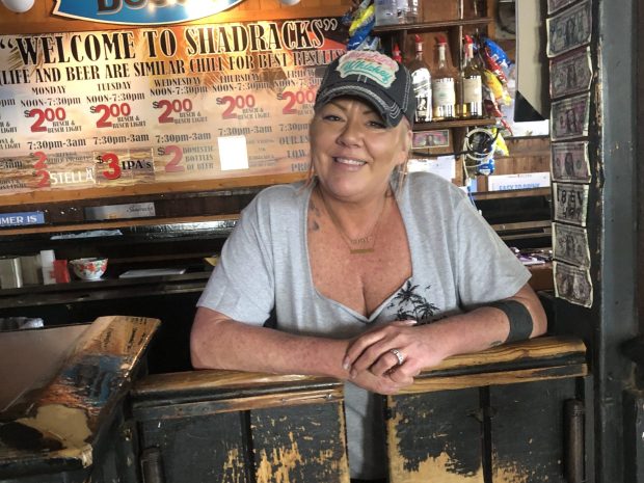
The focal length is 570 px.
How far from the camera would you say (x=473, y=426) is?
1.08 meters

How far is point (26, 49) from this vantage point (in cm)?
355

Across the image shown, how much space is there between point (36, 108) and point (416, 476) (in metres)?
3.48

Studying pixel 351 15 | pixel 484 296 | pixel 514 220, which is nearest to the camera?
pixel 484 296

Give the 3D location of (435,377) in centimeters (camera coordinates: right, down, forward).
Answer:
(21, 25, 104)

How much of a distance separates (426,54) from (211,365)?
2469 mm

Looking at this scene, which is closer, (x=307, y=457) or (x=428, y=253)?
(x=307, y=457)

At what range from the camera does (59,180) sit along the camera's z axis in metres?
3.72

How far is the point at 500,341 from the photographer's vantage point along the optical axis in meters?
1.15

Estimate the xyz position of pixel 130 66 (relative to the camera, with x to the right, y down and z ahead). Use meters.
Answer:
(-1.22, -1.11, 3.63)

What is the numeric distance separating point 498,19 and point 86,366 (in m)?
3.72

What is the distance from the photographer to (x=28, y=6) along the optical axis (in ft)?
10.0

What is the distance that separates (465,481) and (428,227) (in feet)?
1.72

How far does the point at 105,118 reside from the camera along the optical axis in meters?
3.69

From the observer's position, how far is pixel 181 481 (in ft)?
3.34

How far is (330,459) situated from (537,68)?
88 centimetres

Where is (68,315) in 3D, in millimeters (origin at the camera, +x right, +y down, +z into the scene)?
(-1347, 391, 3037)

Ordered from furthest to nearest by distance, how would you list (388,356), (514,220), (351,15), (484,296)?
(514,220), (351,15), (484,296), (388,356)

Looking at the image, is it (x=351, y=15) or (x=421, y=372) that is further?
(x=351, y=15)

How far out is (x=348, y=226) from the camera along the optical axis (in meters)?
1.33

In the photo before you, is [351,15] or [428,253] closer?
[428,253]

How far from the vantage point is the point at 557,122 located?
115 centimetres

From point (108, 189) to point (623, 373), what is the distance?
3373mm
